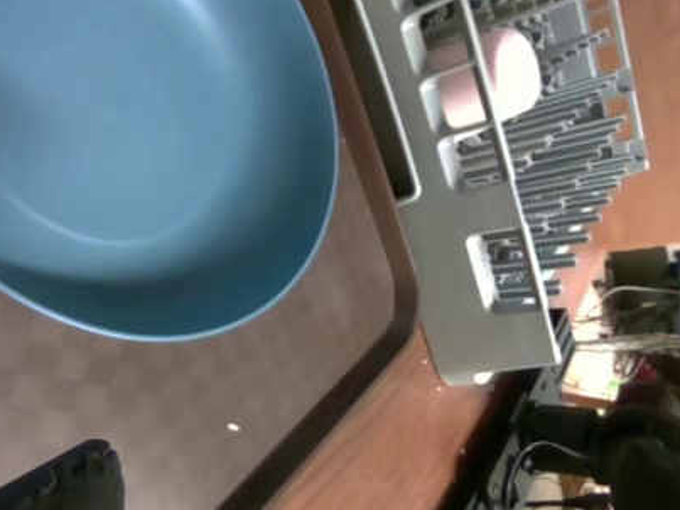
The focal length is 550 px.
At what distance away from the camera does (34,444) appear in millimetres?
210

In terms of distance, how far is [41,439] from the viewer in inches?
8.33

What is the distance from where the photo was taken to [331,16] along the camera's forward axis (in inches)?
14.17

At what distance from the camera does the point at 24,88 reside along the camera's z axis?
22.4 centimetres

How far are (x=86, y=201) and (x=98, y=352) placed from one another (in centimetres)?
6.4

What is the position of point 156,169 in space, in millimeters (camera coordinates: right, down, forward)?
(-87, -40, 265)

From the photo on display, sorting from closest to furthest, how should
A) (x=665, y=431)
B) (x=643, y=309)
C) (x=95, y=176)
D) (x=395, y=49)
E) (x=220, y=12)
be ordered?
1. (x=95, y=176)
2. (x=220, y=12)
3. (x=395, y=49)
4. (x=665, y=431)
5. (x=643, y=309)

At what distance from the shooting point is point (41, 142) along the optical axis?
0.743ft

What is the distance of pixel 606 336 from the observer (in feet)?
11.479

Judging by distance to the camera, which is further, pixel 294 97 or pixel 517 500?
pixel 517 500

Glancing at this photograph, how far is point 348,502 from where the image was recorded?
0.346 metres

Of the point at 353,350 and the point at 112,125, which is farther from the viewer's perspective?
the point at 353,350

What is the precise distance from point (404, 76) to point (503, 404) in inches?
13.04

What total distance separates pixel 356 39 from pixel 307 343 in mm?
200

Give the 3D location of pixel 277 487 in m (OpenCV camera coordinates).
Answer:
(-0.033, 0.122, 0.285)

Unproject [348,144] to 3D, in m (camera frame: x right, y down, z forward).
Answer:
(0.006, -0.076, 0.380)

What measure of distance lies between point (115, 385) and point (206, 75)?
0.529 feet

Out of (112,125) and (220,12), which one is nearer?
(112,125)

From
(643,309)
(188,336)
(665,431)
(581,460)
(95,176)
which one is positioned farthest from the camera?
(643,309)

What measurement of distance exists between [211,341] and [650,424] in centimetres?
34.8

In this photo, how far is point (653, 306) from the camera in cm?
336.6

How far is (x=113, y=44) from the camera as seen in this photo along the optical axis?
25.6 cm

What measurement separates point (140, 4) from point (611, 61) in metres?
0.658
